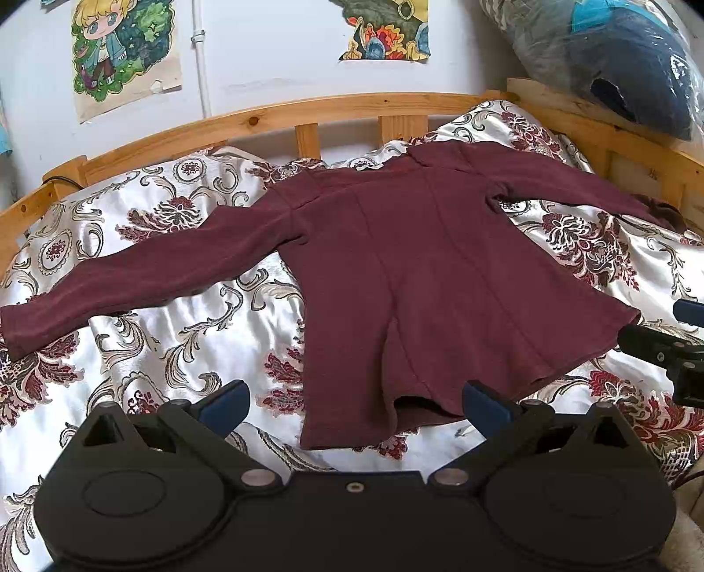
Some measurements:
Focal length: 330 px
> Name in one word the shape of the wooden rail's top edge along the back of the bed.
Curved
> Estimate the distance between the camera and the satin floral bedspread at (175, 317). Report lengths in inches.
13 in
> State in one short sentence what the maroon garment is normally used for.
It is worn on the upper body as clothing.
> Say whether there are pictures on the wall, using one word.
Yes
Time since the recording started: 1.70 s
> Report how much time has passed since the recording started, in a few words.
1.70 s
